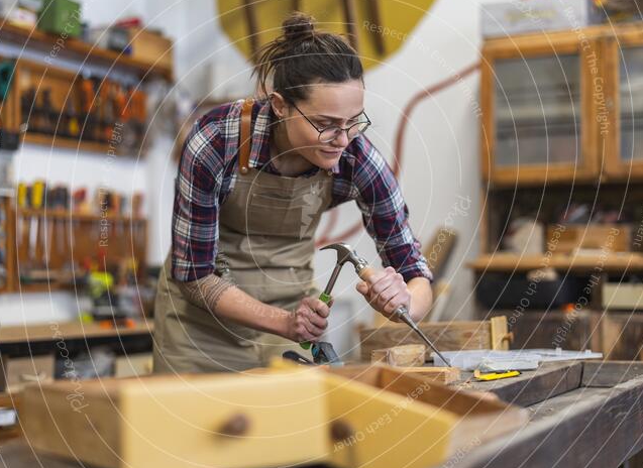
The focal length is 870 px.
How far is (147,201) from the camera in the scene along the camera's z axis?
4345 millimetres

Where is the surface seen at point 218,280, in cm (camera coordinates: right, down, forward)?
(-22, 10, 182)

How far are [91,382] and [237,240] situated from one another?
3.27 ft

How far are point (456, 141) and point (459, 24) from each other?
1.70 ft

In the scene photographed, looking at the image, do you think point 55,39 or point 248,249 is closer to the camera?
point 248,249

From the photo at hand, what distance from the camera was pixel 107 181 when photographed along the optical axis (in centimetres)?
408

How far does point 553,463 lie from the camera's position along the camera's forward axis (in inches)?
44.3

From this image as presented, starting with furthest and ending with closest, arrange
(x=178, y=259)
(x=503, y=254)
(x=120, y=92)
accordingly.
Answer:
(x=120, y=92), (x=503, y=254), (x=178, y=259)

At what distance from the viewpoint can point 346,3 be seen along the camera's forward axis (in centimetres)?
389

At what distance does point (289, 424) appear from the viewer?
3.31 ft

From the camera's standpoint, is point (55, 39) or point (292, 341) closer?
point (292, 341)

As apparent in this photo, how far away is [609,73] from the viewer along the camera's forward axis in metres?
3.34

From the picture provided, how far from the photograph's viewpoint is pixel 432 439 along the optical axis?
38.6 inches

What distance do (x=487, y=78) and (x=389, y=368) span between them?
102 inches

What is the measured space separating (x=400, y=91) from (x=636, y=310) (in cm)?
152

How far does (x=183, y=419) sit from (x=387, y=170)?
3.53 feet

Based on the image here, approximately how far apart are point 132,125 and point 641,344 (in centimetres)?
250

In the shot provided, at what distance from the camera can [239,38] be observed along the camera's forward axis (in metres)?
4.28

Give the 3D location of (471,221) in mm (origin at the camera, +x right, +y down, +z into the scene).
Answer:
(667, -56, 3850)

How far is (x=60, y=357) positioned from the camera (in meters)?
3.13

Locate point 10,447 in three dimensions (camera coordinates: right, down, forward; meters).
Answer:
(-0.36, 0.25, 1.00)

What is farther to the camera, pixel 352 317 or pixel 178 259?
pixel 352 317

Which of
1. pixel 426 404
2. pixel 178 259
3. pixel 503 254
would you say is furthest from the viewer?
pixel 503 254
